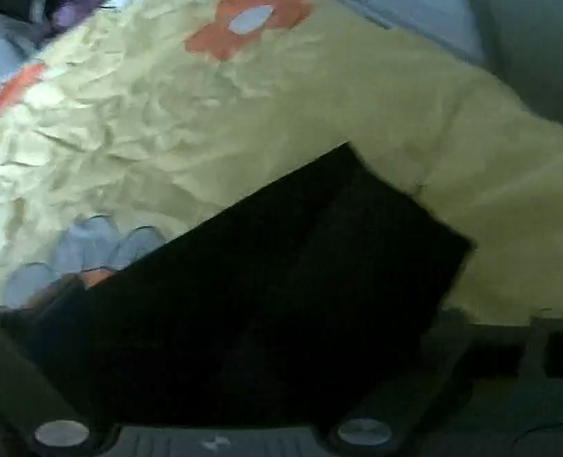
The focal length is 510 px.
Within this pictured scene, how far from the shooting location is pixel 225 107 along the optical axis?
0.260 metres

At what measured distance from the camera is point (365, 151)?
0.195 meters

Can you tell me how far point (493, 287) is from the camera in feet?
0.454

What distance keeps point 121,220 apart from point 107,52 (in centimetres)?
22.2

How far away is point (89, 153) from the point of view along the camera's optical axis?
0.291 m

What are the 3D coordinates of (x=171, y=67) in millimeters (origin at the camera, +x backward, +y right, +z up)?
(-320, -70, 104)

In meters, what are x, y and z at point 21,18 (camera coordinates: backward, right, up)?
(-1.814, -1.066, 0.852)

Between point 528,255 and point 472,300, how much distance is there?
0.069 feet

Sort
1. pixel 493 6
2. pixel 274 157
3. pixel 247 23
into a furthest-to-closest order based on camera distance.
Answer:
pixel 493 6, pixel 247 23, pixel 274 157

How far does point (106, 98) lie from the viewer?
0.333 m

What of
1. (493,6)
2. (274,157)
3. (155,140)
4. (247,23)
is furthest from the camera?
(493,6)

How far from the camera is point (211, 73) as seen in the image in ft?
0.956

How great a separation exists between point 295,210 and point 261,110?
0.106m

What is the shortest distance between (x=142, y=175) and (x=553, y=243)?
0.193 meters

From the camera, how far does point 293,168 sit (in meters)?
0.206

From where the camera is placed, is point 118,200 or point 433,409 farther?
point 118,200

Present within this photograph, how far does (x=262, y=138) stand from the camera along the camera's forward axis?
22.9 centimetres

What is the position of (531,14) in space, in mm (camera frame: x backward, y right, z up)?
(-564, 327, 258)

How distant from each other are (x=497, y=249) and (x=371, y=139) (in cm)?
7.3

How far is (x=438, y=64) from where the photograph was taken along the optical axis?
0.214 meters

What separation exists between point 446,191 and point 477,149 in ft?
0.071

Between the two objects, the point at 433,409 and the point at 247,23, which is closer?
the point at 433,409

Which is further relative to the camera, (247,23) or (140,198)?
(247,23)
